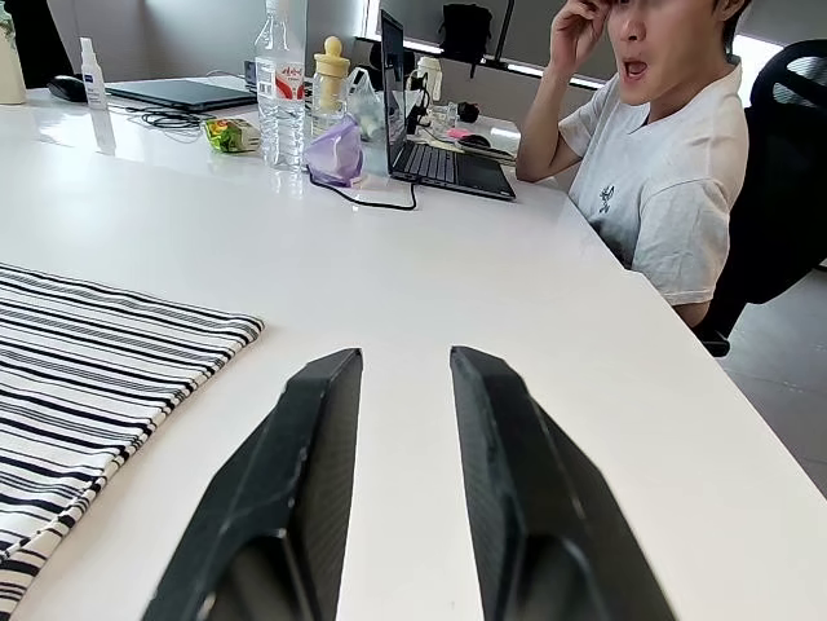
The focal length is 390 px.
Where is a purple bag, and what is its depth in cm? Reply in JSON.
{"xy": [334, 158], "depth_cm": 60.4}
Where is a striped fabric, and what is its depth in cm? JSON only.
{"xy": [98, 361], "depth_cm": 24.5}
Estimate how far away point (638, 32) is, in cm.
57.3
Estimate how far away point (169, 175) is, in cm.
51.2
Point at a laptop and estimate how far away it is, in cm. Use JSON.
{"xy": [427, 164], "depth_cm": 78.2}
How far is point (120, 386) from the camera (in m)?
0.234
